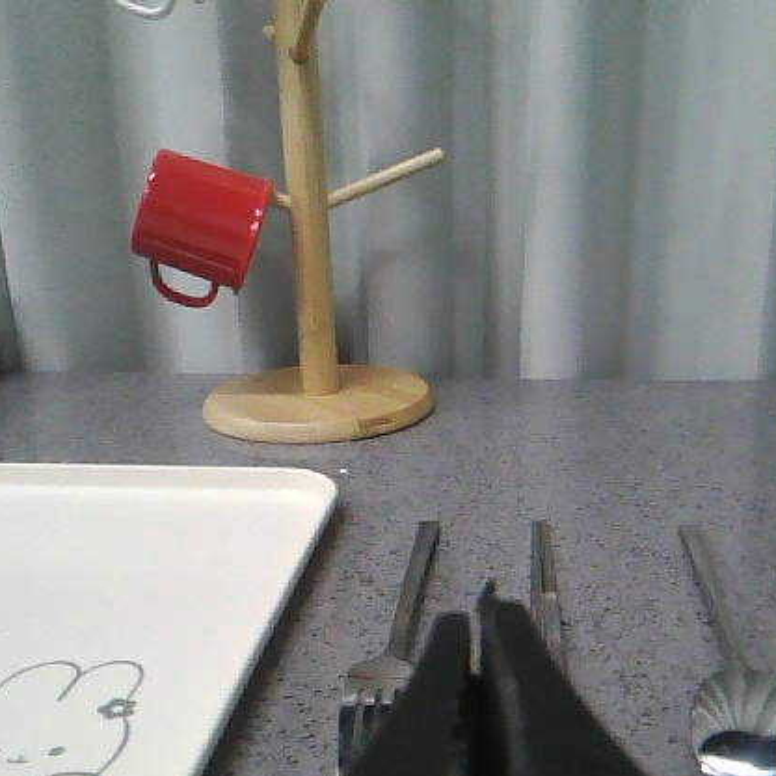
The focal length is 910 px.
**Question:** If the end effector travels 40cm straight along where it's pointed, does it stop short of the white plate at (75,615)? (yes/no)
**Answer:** no

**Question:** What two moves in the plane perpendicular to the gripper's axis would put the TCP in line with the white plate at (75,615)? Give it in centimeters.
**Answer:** 15.5cm left / 12.3cm down

